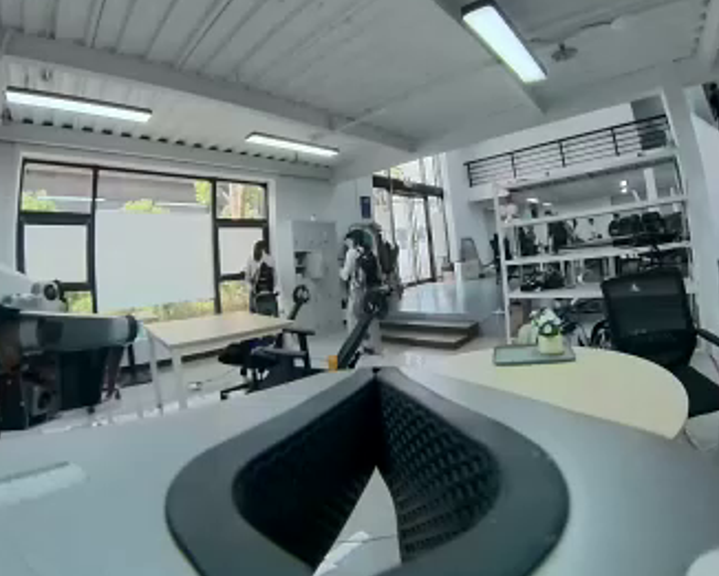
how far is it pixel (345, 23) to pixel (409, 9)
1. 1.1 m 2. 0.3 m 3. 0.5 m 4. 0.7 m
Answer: 3
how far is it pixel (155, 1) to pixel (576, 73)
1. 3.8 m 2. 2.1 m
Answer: 1
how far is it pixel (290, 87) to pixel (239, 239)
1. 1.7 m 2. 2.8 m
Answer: 2
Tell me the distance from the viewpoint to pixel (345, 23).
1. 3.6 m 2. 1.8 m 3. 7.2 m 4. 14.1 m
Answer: 2
